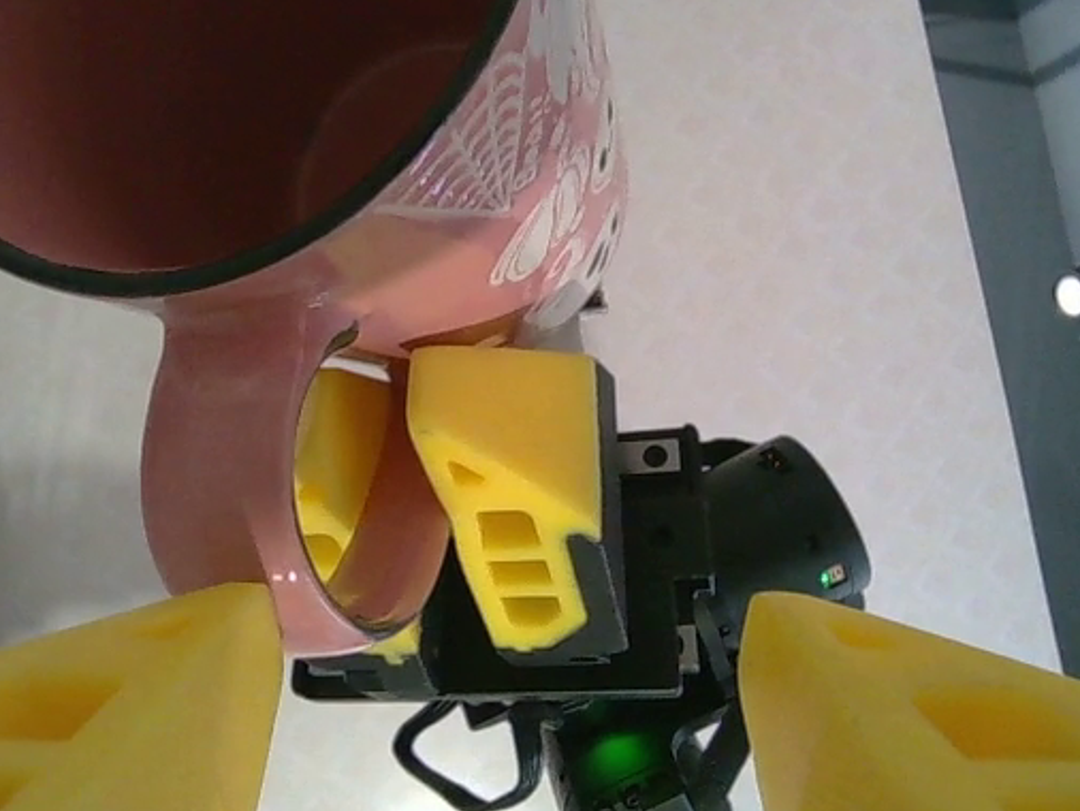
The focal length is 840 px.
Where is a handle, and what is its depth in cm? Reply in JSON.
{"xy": [240, 363], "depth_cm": 9.2}
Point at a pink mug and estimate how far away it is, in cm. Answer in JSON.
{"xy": [282, 107], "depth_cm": 16.2}
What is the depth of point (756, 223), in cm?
78.3
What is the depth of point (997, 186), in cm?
295.6
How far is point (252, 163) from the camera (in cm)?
15.8
